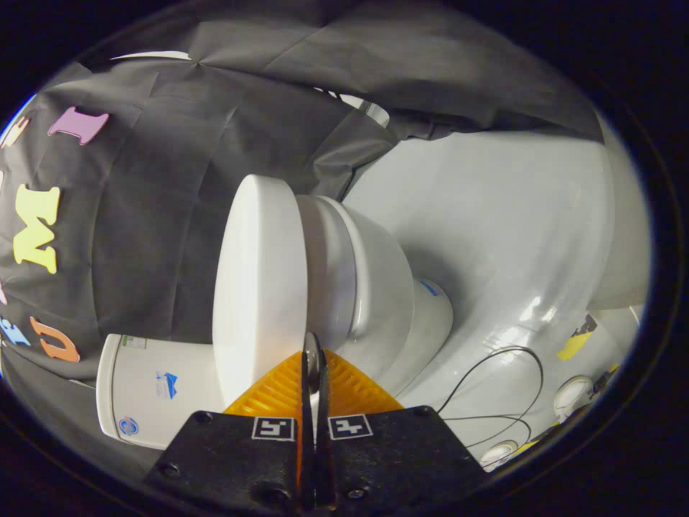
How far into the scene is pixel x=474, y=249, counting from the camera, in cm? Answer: ~49.8 cm
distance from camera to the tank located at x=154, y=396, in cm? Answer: ~26.1 cm
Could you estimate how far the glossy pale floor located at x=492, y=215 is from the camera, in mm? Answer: ~468 mm
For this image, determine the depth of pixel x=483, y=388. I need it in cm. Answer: ~35.6 cm
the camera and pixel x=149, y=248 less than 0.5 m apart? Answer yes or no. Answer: no
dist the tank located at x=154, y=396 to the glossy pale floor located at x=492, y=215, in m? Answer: ~0.893 m
